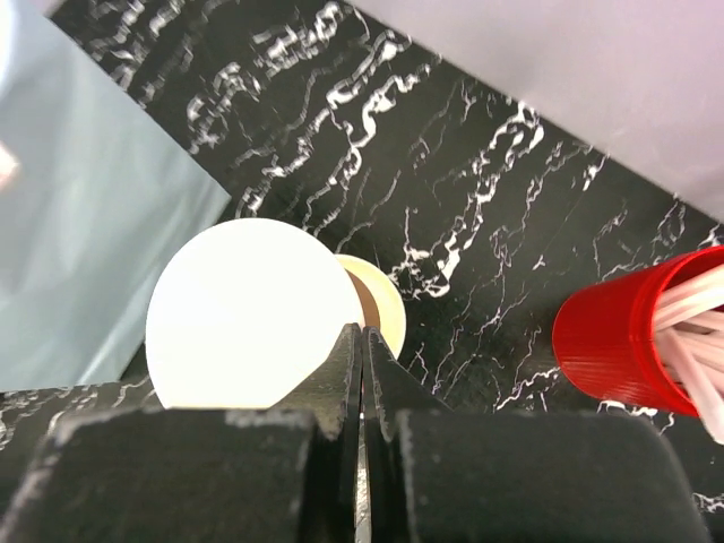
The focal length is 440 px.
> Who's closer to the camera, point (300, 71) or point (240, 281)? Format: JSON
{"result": "point (240, 281)"}
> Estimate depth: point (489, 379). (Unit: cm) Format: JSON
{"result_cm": 40.2}
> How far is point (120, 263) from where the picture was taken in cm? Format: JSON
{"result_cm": 32.5}
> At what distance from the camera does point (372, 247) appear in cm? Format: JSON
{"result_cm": 42.9}
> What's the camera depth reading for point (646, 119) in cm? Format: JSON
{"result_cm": 36.9}
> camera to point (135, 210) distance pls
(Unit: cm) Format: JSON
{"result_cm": 31.1}
